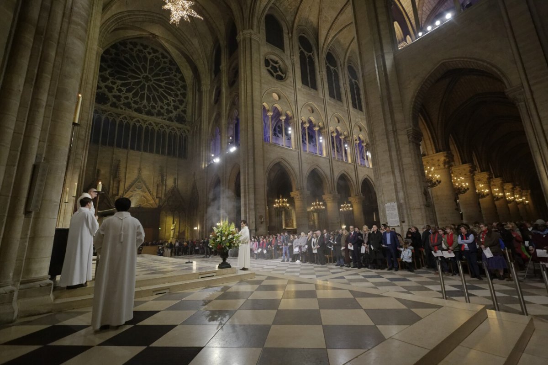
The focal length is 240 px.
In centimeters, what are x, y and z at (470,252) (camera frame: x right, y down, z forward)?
(482, 173, 589)

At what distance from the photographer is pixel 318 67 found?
2227cm

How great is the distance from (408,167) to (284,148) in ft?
31.5

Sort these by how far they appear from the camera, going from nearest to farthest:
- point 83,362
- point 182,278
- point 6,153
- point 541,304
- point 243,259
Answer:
point 83,362 → point 6,153 → point 541,304 → point 182,278 → point 243,259

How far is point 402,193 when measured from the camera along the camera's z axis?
30.2 ft

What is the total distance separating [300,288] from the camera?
4.33 m

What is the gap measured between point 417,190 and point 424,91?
413cm

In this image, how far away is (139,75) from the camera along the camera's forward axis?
23.1 m

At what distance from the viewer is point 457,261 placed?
342 cm

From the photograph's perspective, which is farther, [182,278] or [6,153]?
[182,278]

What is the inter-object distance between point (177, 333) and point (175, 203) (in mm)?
20909

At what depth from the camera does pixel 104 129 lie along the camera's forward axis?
20859 millimetres

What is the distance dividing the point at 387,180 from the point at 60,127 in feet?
32.3

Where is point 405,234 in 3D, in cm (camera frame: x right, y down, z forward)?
(480, 189, 878)

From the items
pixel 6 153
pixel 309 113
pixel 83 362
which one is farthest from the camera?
pixel 309 113

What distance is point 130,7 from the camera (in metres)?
19.2

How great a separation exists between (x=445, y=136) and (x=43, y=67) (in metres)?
16.0

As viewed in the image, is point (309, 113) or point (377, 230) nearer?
point (377, 230)

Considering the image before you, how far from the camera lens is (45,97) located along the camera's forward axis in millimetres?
3508

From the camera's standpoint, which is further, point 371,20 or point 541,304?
point 371,20

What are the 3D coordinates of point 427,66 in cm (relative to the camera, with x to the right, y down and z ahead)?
(603, -458, 945)

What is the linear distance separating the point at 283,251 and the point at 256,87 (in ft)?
36.3

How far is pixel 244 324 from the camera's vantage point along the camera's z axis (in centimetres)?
253
